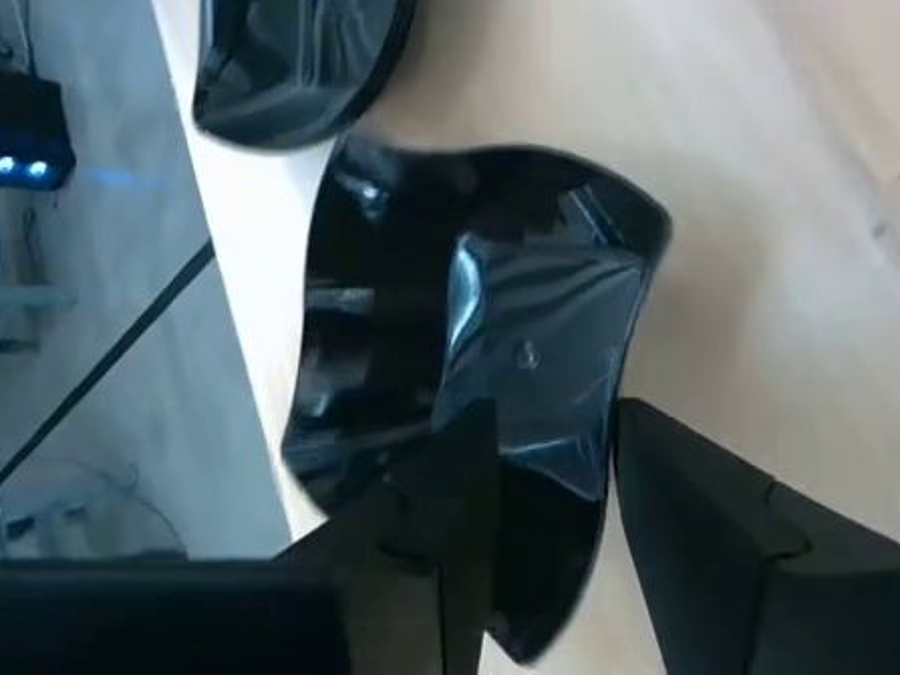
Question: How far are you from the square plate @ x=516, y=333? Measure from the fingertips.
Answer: 0.018 metres.

